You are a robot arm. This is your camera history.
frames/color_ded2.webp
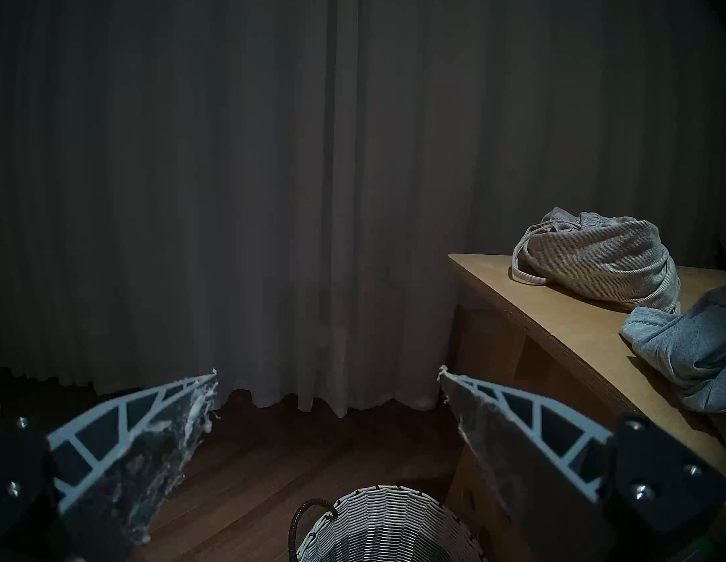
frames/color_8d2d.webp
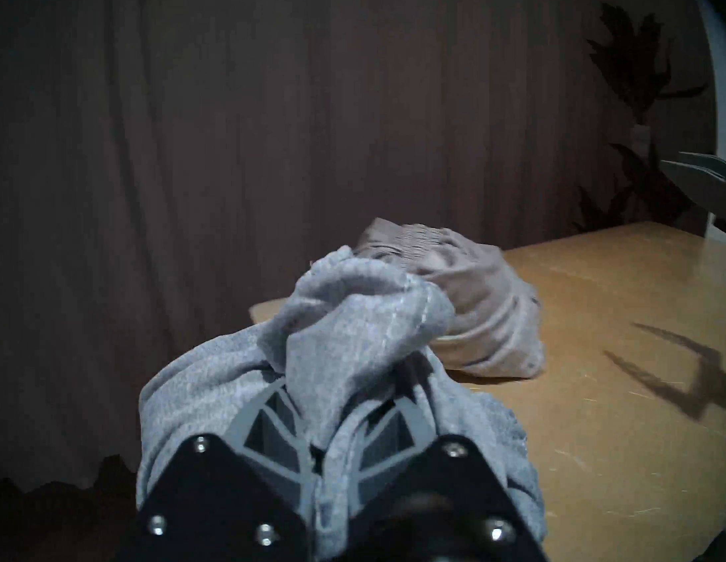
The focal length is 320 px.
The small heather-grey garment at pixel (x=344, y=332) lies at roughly 4.5 in from the camera.
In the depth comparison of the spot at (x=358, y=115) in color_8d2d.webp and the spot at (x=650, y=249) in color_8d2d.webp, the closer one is the spot at (x=650, y=249) in color_8d2d.webp.
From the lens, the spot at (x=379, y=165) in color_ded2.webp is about 39.1 in away.
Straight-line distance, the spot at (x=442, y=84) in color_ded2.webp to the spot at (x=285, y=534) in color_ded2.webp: 53.8 in.
